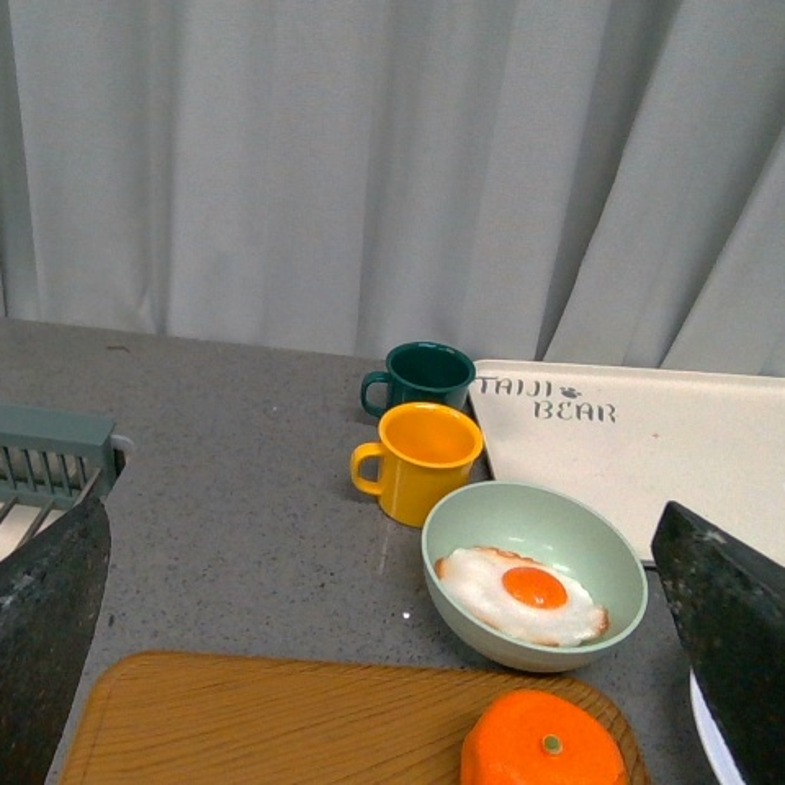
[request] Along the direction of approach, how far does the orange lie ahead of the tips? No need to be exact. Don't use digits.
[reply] Ten centimetres.
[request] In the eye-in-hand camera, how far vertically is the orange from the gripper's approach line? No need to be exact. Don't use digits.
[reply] Down by twenty-one centimetres.
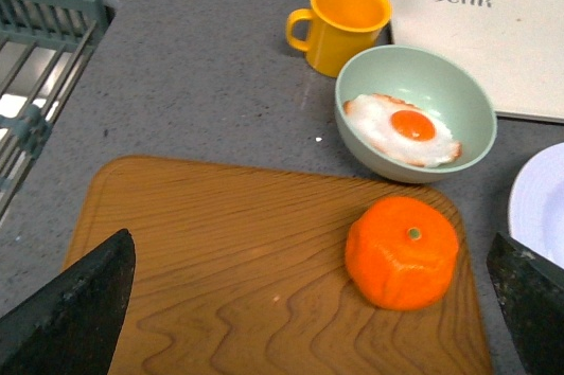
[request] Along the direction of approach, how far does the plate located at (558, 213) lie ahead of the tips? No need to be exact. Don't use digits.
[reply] Twenty-one centimetres.
